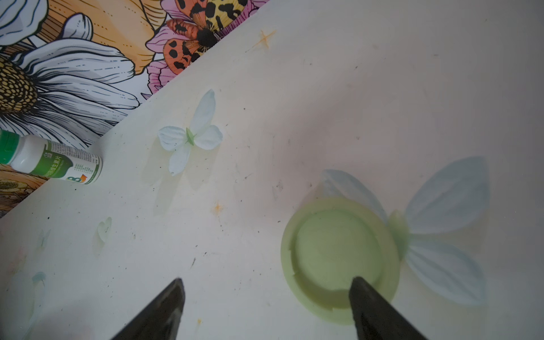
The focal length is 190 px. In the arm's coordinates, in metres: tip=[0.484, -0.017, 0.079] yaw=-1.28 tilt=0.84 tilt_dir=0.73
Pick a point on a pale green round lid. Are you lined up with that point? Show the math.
Pale green round lid: pixel (338, 256)
Spot straight below the gripper: (302, 268)
Offset right in the image ≈ 0.027 m
Offset up in the image ≈ 0.009 m
Image right, in the arm's axes = (cos(yaw), sin(yaw)) = (cos(-1.28), sin(-1.28)) = (0.287, -0.958)
Image up, in the arm's axes = (-sin(yaw), cos(yaw)) = (0.958, 0.287)
Move = offset right × image right + offset up × image up = 0.027 × (0.287, -0.958) + 0.009 × (0.958, 0.287) = (0.016, -0.023) m
New position = tip + move = (0.484, -0.017) + (0.016, -0.023) = (0.500, -0.040) m
Length of the move = √(0.016² + (-0.023)²) = 0.028 m
Lined up (within 0.02 m)? 0.028 ≥ 0.02, so no
